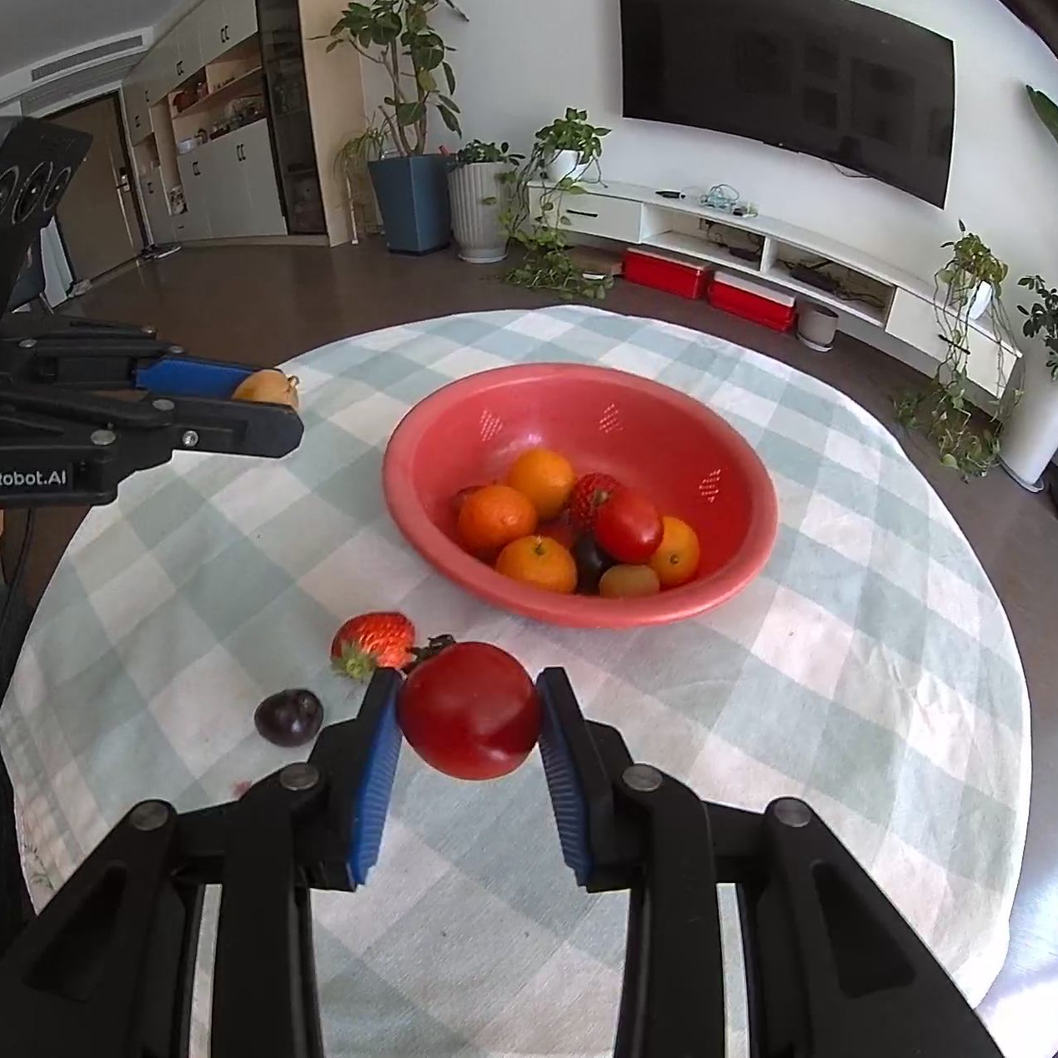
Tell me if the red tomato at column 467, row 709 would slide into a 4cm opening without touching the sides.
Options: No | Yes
Yes
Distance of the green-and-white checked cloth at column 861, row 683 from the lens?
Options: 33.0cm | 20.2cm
20.2cm
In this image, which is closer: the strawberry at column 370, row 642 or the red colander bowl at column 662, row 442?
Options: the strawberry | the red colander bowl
the strawberry
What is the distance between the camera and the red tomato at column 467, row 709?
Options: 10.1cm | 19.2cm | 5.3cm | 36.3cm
10.1cm
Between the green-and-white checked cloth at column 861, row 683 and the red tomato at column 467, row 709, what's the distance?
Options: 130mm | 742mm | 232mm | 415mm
232mm
